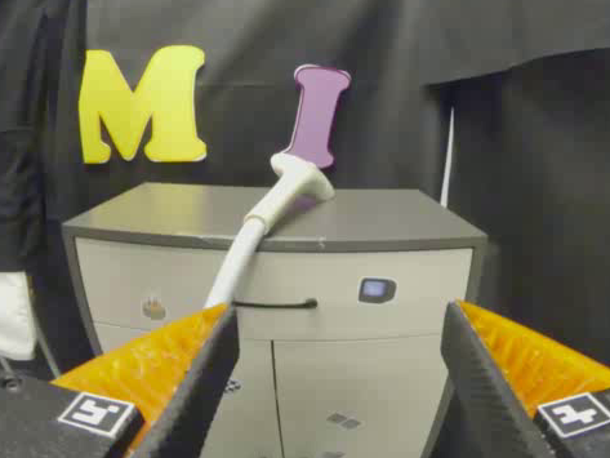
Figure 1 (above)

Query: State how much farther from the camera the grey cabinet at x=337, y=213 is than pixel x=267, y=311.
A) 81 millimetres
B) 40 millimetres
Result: A
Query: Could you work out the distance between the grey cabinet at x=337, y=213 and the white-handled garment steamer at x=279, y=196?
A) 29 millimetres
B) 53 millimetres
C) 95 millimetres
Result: C
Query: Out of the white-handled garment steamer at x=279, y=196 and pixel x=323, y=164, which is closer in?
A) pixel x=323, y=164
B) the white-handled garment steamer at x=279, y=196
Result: B
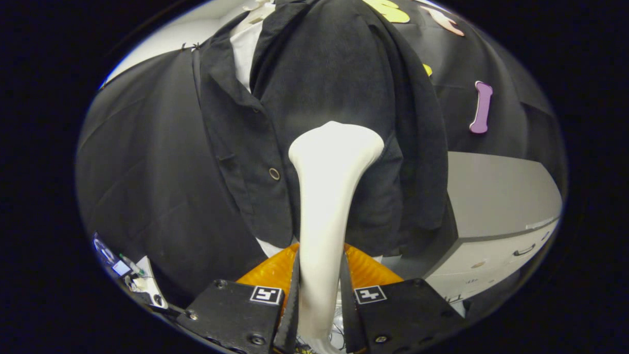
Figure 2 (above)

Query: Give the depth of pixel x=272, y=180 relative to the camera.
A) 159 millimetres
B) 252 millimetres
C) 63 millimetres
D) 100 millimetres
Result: B
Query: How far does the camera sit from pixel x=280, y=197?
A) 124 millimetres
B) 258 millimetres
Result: B
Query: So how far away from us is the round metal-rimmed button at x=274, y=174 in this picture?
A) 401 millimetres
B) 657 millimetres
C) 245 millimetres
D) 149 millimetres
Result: C
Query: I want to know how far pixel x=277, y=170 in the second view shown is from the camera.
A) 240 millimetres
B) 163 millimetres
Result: A
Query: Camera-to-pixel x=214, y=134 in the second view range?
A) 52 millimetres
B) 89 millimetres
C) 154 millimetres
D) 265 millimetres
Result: D
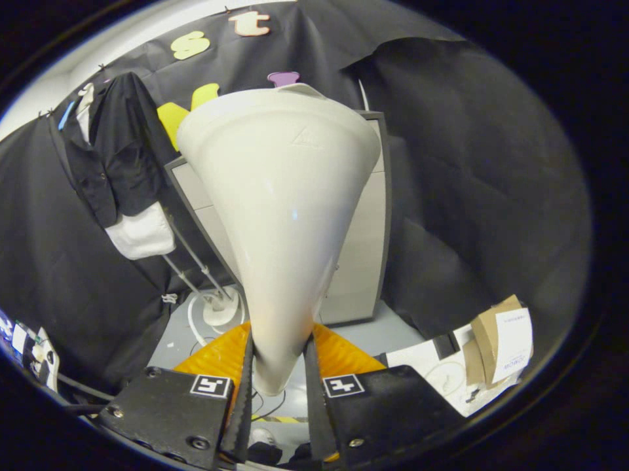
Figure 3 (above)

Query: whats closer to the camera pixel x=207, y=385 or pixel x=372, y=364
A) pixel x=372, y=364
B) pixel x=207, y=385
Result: B
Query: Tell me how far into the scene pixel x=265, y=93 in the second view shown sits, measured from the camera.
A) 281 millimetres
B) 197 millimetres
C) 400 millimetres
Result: B
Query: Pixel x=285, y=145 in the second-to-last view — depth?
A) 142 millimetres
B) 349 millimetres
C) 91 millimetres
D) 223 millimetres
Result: D
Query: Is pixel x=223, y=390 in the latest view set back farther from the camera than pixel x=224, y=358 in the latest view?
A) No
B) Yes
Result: A
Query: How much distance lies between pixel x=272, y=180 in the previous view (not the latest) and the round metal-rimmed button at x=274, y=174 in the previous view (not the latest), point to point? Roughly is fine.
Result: 15 millimetres
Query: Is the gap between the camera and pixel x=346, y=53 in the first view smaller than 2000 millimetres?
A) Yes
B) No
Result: A
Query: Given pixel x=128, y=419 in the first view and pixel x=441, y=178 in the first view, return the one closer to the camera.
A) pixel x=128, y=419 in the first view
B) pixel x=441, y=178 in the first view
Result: A
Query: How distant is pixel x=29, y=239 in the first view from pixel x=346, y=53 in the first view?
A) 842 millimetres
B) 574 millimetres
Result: A
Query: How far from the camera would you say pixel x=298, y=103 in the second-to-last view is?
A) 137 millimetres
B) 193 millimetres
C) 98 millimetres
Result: B
